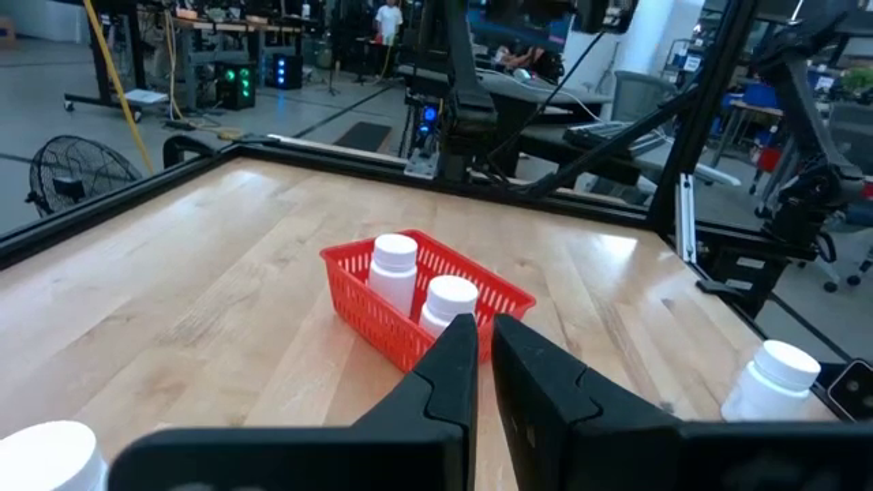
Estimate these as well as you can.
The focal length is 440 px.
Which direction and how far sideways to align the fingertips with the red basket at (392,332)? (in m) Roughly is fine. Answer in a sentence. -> The arm's lateral step to align the jaws with the red basket at (392,332) is 0.05 m to the left.
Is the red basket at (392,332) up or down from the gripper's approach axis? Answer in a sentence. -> For pointing at the red basket at (392,332), the required vertical shift in the gripper frame is down.
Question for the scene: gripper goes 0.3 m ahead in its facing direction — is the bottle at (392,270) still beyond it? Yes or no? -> no
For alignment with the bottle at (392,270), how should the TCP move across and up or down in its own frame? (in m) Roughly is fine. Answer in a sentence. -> The in-plane displacement from the gripper axis to the bottle at (392,270) amounts to 0.05 m to the left and 0.08 m down.
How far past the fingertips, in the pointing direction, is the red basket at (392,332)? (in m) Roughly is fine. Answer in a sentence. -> Along the tool axis, the red basket at (392,332) sits beyond the tool tip by 0.19 m.
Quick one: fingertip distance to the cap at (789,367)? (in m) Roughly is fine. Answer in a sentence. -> Right now, the cap at (789,367) is 0.31 m from the gripper tips.
